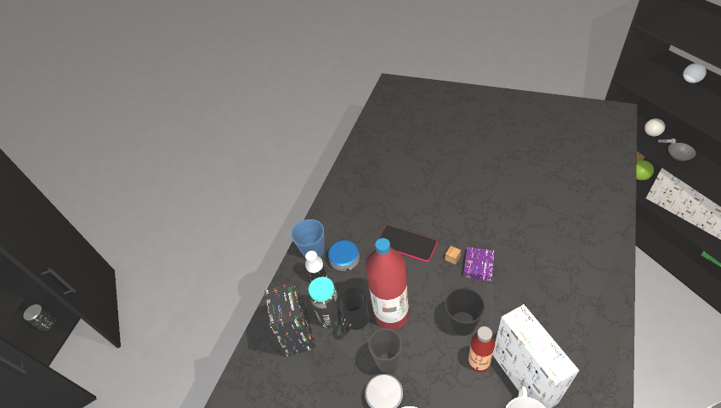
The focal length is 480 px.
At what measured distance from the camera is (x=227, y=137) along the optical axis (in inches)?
110.76

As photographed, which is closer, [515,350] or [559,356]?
[559,356]

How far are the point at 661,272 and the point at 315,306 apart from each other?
1.572 meters

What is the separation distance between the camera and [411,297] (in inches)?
49.18

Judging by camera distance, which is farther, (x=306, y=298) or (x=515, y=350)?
(x=306, y=298)

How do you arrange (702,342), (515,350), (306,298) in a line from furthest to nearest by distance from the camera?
(702,342) > (306,298) > (515,350)

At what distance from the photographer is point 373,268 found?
3.347ft

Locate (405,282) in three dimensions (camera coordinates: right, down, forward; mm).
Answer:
(100, 176, 1074)

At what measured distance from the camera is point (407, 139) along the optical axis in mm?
1631

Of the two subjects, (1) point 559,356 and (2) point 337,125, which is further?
(2) point 337,125

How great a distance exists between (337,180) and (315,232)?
243 mm

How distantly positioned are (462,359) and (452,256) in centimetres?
27.2

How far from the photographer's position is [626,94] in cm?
189.0

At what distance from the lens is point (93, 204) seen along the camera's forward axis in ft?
8.461

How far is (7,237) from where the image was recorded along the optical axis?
1501 millimetres

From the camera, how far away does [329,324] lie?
119.8 centimetres

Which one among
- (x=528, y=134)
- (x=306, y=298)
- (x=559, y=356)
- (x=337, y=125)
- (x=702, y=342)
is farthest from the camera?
(x=337, y=125)

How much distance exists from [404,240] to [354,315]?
0.296 metres

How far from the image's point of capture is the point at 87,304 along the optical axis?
6.102 ft

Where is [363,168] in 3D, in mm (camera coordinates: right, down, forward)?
(10, -115, 1567)

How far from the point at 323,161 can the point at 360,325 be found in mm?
1516

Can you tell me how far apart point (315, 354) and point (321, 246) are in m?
0.293

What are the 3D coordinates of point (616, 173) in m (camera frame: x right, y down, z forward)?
(0.767, -0.090, 1.438)
